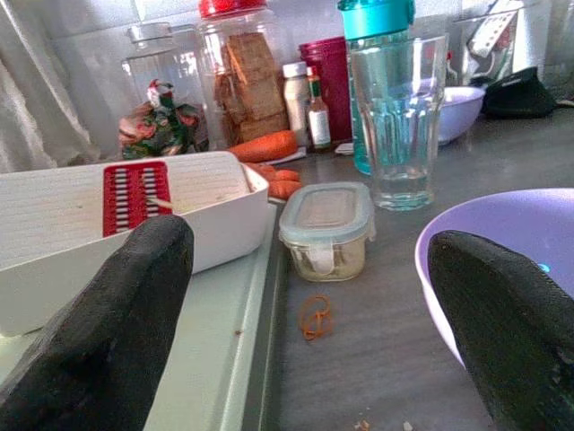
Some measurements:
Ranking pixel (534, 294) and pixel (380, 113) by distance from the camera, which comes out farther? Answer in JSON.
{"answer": "pixel (380, 113)"}
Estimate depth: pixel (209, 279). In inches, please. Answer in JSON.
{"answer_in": 10.2}
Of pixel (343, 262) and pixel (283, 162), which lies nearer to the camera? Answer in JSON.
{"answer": "pixel (343, 262)"}
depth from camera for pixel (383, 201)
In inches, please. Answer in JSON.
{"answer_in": 14.0}
